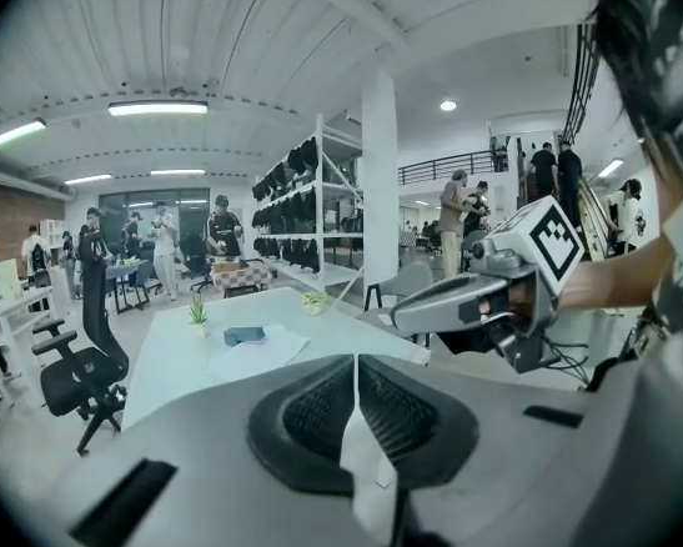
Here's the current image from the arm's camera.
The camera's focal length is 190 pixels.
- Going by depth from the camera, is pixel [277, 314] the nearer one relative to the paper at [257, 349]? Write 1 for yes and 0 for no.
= 0
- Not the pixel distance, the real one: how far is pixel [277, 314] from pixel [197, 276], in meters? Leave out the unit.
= 5.001
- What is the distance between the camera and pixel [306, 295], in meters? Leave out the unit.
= 0.654
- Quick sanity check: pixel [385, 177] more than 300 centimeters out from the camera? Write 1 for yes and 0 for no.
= 0
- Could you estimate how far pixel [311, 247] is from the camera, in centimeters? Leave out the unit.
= 152.6
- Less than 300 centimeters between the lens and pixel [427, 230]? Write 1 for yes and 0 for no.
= 0
